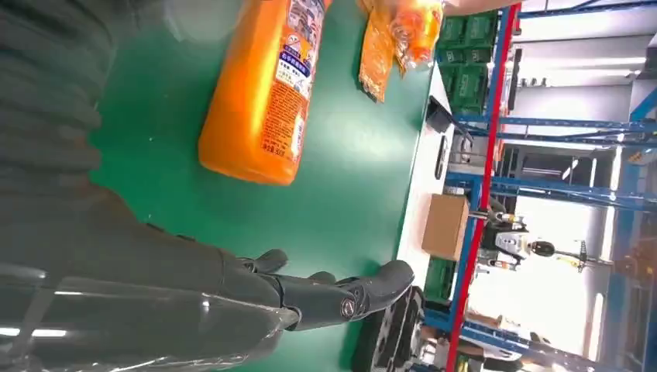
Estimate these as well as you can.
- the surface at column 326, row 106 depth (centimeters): 47.3
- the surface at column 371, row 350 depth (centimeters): 71.0
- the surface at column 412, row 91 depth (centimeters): 80.6
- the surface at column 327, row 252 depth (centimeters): 54.3
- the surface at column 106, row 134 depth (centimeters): 21.8
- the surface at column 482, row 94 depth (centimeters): 260.8
